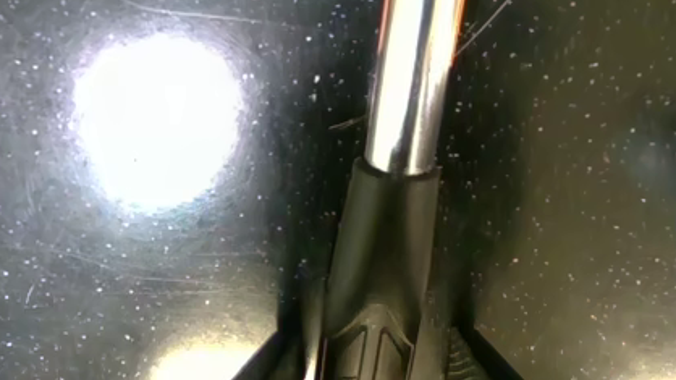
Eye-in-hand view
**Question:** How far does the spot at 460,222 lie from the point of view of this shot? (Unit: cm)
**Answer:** ~8.9 cm.

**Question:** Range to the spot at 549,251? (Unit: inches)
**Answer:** ~3.5 in.

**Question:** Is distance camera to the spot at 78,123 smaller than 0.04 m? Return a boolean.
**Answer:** False

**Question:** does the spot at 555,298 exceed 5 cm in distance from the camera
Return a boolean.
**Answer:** True

